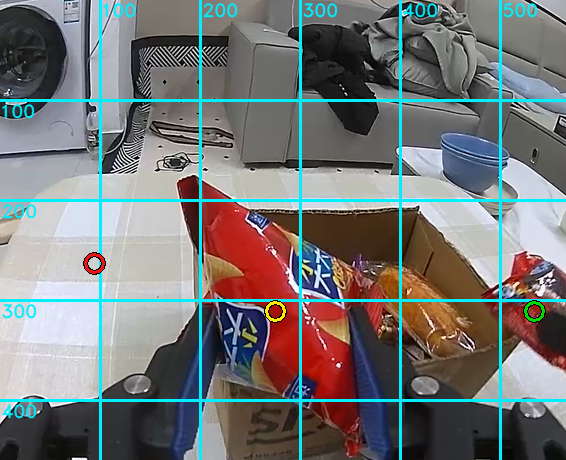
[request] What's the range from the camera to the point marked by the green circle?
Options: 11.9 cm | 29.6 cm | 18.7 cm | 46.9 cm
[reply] 18.7 cm
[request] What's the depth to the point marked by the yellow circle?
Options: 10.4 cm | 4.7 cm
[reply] 10.4 cm
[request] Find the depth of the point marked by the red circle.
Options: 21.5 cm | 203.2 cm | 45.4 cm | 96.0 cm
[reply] 45.4 cm
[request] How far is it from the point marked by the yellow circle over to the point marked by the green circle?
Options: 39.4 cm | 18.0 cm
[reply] 18.0 cm
